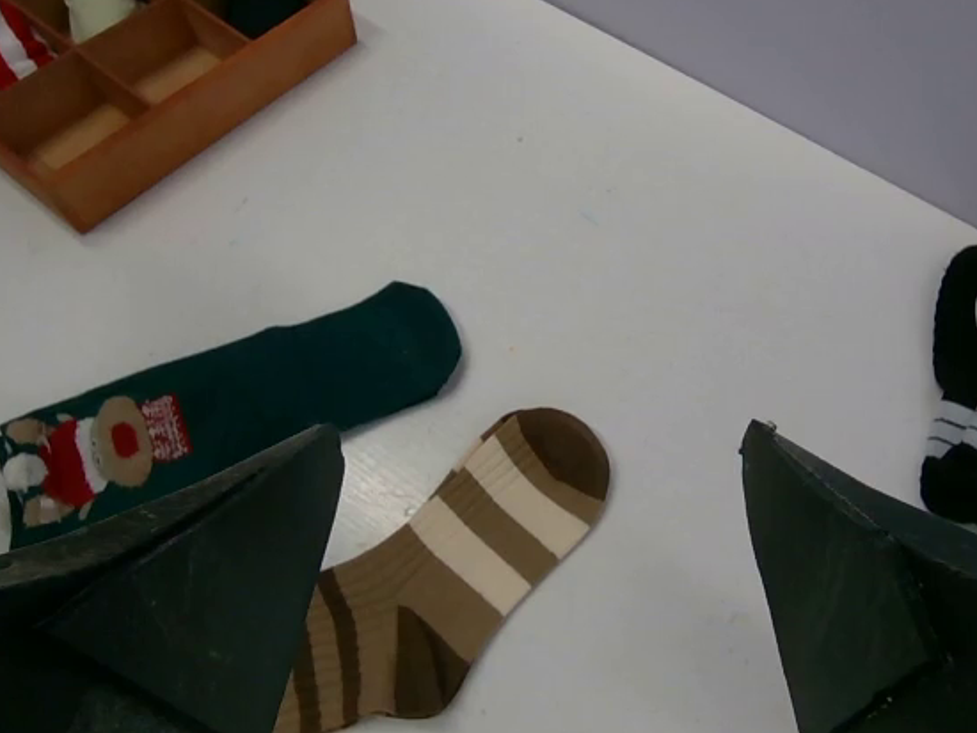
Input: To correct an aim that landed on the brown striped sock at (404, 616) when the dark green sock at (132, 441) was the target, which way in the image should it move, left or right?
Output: left
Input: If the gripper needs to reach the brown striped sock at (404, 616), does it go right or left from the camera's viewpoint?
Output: left
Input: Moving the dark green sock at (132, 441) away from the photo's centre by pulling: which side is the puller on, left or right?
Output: left
